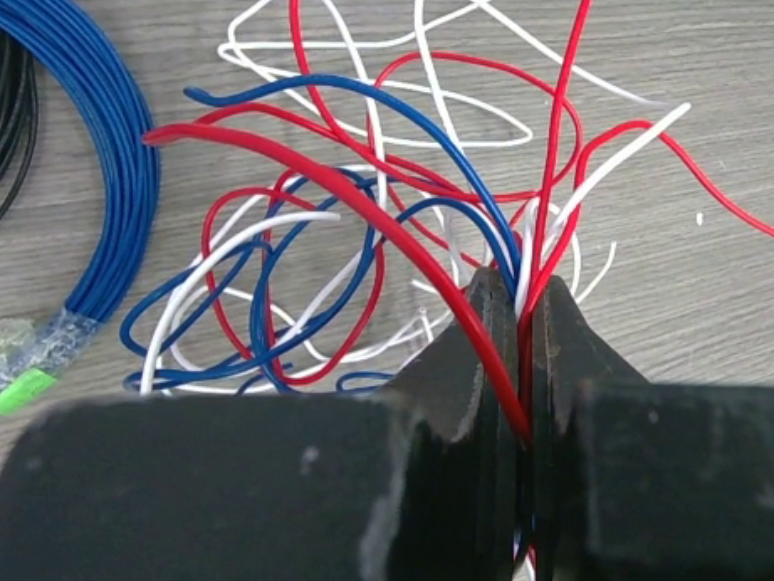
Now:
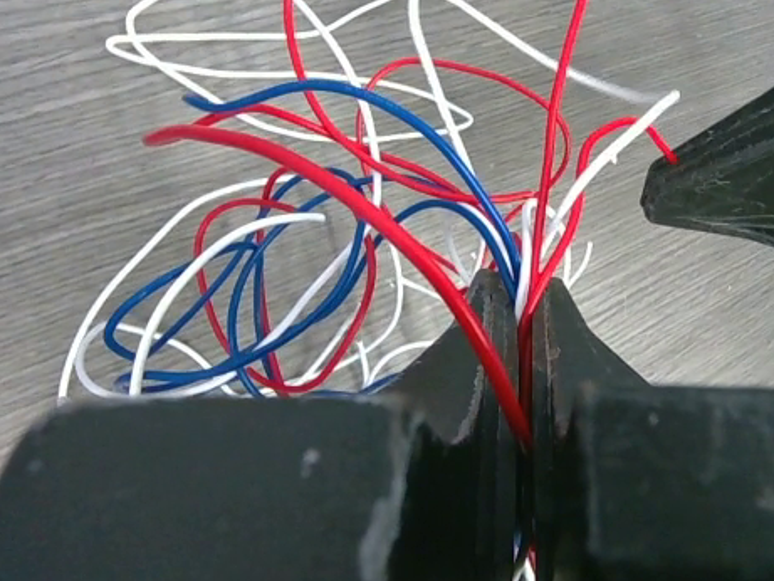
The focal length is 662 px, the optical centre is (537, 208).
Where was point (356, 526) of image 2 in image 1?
on the gripper
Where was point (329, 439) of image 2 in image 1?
on the gripper
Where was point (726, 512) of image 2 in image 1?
on the gripper
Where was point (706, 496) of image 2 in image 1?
on the gripper
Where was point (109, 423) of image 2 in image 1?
on the gripper
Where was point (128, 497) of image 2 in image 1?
on the gripper
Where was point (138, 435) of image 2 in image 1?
on the gripper
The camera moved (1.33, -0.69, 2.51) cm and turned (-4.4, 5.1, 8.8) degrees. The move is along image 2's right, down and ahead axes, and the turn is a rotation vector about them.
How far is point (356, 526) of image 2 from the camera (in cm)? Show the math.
Same point in image 1: it moves with the camera, so can't triangulate
Depth ≈ 3.1 cm
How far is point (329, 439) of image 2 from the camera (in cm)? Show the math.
Same point in image 1: it moves with the camera, so can't triangulate
Depth ≈ 3.2 cm
